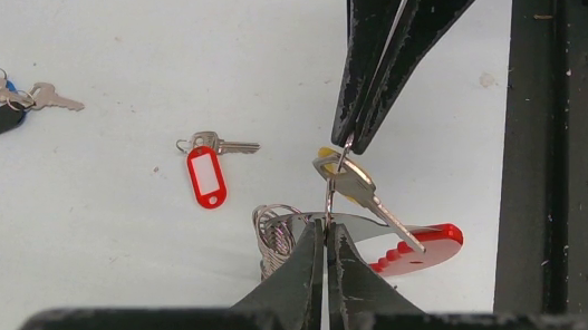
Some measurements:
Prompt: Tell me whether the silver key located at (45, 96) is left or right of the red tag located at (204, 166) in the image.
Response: left

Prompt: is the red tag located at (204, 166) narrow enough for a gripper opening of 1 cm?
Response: no

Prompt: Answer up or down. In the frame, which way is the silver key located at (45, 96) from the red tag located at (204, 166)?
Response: up

